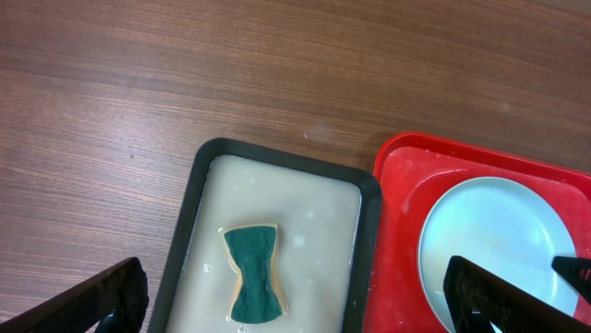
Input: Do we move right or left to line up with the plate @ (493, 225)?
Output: right
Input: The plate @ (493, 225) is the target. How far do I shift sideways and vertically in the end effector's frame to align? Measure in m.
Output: 0.228 meters to the right; 0.138 meters down
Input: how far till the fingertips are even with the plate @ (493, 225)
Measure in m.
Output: about 0.208 meters
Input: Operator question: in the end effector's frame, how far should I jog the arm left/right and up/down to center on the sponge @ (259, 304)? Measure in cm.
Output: 3.3 centimeters to the left; 16.5 centimeters down
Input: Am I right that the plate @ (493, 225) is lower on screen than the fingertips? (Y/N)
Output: N
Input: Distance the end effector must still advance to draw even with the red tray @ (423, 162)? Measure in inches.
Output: about 9.7 inches
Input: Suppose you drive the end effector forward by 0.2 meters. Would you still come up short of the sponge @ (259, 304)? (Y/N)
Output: N
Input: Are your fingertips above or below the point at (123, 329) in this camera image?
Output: above
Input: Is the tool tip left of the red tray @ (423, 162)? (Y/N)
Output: Y
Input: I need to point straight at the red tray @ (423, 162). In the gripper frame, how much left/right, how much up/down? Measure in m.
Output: 0.150 meters to the right; 0.077 meters down
